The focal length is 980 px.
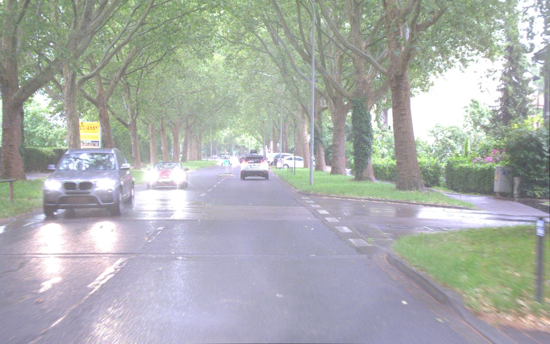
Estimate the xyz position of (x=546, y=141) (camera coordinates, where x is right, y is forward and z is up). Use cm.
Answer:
(1033, 3709, 101)

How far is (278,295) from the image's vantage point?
10.5 meters

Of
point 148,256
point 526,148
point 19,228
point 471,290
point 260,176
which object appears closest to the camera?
point 471,290

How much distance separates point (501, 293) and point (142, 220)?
12.6 metres

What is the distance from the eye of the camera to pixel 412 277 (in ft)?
39.8

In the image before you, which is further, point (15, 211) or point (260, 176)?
point (260, 176)

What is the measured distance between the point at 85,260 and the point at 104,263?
51cm

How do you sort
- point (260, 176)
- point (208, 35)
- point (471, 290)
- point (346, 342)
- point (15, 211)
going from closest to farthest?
point (346, 342), point (471, 290), point (15, 211), point (260, 176), point (208, 35)

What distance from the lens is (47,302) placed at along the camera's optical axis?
32.2 ft

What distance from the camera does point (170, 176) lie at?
145 feet

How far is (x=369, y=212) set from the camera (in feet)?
79.9

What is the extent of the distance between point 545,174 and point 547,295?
29.4m

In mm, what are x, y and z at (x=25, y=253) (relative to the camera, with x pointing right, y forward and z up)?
(-3680, 14558, -1249)

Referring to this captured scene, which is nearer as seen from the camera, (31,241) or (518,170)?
(31,241)

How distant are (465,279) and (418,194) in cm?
2467

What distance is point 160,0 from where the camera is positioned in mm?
57643

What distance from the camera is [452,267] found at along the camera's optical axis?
10.8m

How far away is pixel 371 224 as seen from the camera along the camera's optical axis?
21404mm

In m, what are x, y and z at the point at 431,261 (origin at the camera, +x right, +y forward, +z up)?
(1.96, 12.12, -1.14)

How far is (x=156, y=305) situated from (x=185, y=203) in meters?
18.4

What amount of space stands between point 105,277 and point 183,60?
63260mm

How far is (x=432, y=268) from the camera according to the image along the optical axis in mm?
11723

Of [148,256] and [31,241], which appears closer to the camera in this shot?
[148,256]
